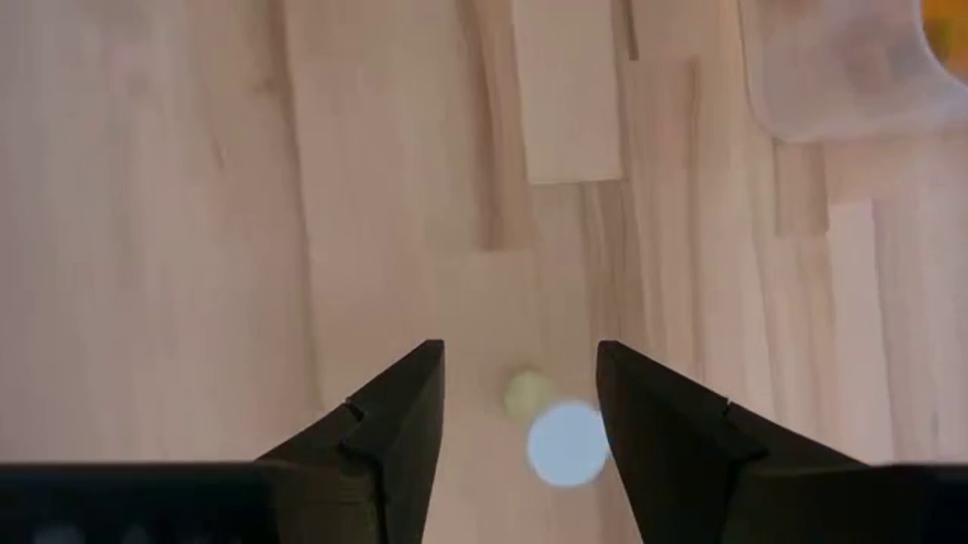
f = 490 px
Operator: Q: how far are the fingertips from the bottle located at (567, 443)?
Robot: 56 millimetres
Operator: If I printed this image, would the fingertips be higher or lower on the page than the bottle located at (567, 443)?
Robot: higher
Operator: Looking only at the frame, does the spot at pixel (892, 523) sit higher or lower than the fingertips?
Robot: lower
